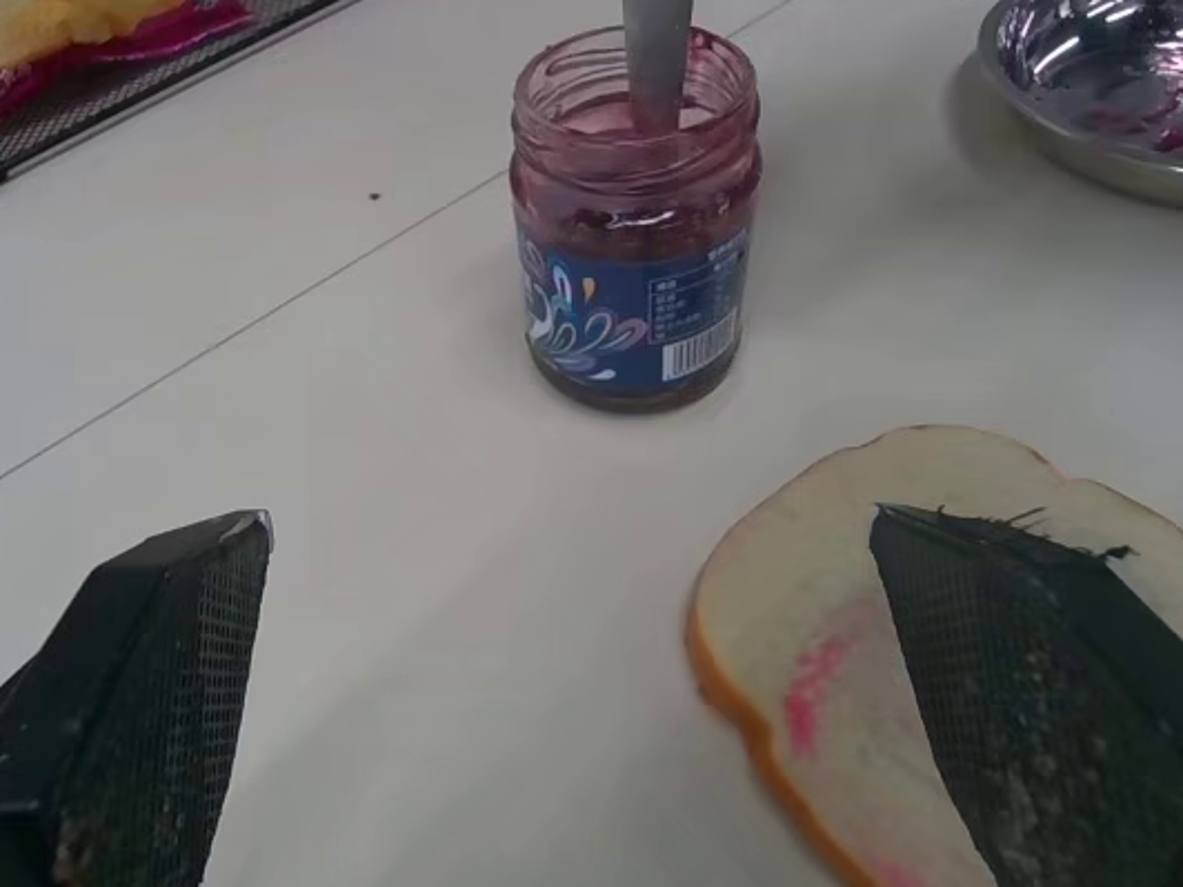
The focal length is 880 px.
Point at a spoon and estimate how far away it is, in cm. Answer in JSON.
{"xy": [654, 38], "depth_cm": 18.2}
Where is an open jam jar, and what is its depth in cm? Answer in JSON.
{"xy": [637, 223], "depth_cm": 18.1}
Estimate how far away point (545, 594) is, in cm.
19.7
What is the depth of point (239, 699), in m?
0.093
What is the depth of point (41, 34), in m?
0.339
